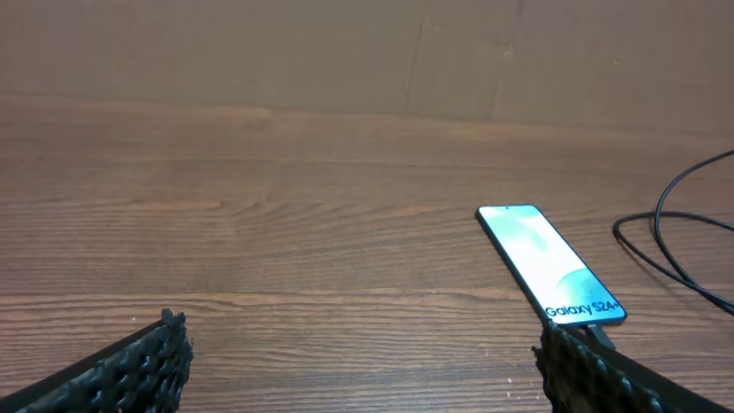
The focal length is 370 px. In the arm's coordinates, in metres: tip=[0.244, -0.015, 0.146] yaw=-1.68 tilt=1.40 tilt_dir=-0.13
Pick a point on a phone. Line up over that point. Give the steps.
Phone: at (567, 293)
Spot straight below the gripper: below the picture
Error right in the picture ≈ 0.193 m
Error up in the picture ≈ 0.162 m
Picture right, in the arm's axes = (cos(yaw), sin(yaw)) = (cos(-1.68), sin(-1.68)) = (-0.109, -0.994)
Picture up, in the arm's axes = (-sin(yaw), cos(yaw)) = (0.994, -0.109)
Move = error right * picture right + error up * picture up = 0.193 * (-0.109, -0.994) + 0.162 * (0.994, -0.109) = (0.140, -0.210) m
Goal = tip + move = (0.244, -0.015) + (0.140, -0.210) = (0.384, -0.225) m
Distance to move = sqrt(0.140^2 + (-0.210)^2) = 0.252 m
Lined up before moving (within 0.02 m)? 0.252 >= 0.02, so no
